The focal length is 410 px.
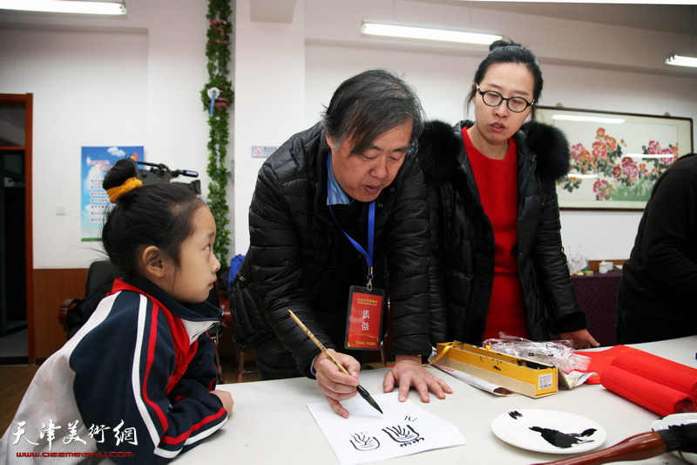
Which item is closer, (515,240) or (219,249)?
(515,240)

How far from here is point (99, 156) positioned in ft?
13.1

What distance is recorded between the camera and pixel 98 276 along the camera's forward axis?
302 cm

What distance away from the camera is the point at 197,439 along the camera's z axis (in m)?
0.75

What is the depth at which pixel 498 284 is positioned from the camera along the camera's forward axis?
144cm

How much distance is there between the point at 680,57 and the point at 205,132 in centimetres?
495

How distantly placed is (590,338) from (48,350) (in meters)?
4.54

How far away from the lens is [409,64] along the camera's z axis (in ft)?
14.5

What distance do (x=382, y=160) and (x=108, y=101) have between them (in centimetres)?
408

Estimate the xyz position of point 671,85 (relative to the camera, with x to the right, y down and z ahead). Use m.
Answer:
(4.07, -1.86, 5.12)

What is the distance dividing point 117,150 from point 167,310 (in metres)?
3.84

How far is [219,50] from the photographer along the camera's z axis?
388cm

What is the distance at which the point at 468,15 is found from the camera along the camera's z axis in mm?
4438

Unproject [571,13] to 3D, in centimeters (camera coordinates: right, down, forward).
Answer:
(248, -244, 453)

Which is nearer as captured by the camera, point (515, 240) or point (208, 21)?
point (515, 240)

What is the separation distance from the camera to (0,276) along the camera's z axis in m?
4.98

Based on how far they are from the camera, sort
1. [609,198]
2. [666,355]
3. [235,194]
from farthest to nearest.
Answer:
[609,198]
[235,194]
[666,355]

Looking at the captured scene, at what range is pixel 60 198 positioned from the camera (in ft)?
13.0

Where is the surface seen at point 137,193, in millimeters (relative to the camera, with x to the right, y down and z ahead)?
(-455, -85, 875)

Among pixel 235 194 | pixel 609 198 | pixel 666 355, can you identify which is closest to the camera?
pixel 666 355

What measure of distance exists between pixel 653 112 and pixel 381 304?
18.3 feet

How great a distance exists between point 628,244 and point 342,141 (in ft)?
16.8

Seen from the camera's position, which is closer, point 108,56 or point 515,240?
point 515,240
